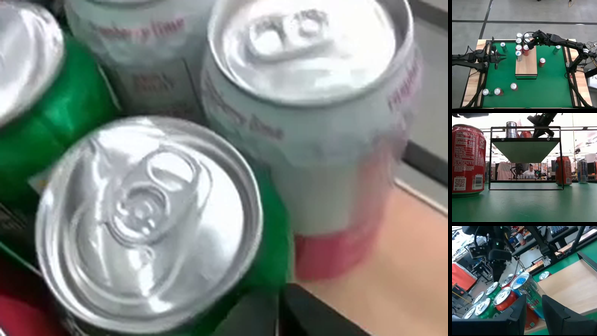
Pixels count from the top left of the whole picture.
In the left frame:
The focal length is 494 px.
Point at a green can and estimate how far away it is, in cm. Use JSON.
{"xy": [152, 243], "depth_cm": 10.7}
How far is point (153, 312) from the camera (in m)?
0.102
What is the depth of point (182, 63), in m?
0.159
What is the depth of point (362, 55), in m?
0.126
